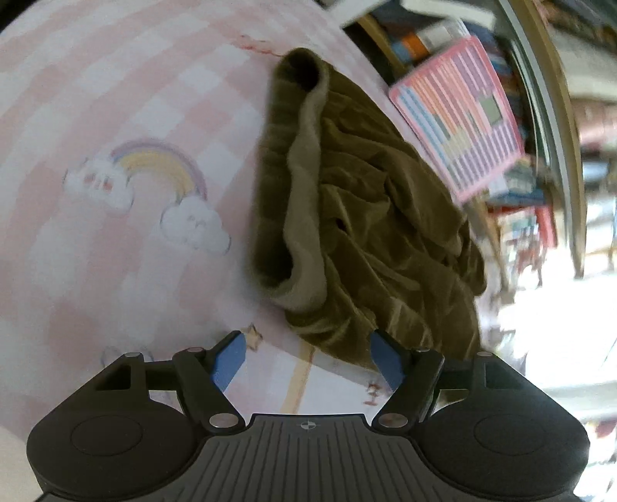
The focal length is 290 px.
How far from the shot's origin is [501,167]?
509mm

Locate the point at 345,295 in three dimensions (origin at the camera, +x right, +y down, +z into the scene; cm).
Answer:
(2.2, 1.8, 17.5)

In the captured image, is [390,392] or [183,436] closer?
[183,436]

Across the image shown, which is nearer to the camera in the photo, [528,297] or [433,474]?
[433,474]

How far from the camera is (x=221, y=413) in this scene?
0.063 metres

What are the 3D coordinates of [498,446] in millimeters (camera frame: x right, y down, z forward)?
(41, 39, 44)

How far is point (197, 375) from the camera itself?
0.264ft

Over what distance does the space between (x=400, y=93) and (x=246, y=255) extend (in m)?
0.400

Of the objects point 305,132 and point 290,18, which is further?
point 290,18

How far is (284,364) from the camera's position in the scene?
0.592 ft

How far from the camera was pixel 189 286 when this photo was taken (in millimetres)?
145

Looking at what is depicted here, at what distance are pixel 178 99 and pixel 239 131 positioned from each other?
0.050 metres

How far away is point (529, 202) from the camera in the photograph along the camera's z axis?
0.595 metres

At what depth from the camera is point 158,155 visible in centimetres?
14.0

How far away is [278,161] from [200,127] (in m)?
0.064

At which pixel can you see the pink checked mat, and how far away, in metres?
(116,97), 0.120 metres

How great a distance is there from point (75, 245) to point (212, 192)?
87 mm

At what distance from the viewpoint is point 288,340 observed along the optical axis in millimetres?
186
